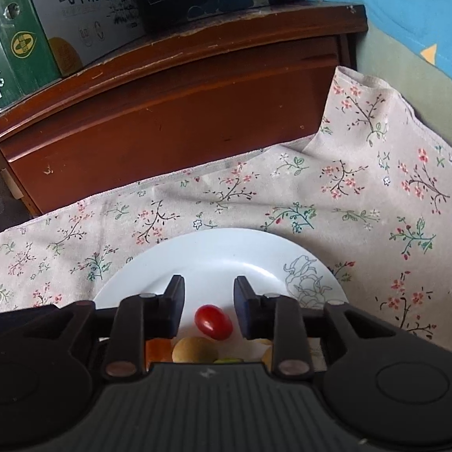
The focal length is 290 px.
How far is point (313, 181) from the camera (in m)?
0.283
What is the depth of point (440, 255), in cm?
17.3
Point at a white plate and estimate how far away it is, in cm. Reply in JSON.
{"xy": [222, 252], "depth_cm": 24.3}
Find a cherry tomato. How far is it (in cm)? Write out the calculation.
Location: (213, 321)
Edges: (197, 308), (229, 337)
Size in pixels = √((229 − 197)² + (337 − 308)²) = 43 px
Real size ≈ 2.9 cm
Distance from the camera = focal length × real size / size in pixels = 290 × 2.9 / 43 = 19.6 cm
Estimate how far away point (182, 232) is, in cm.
28.9
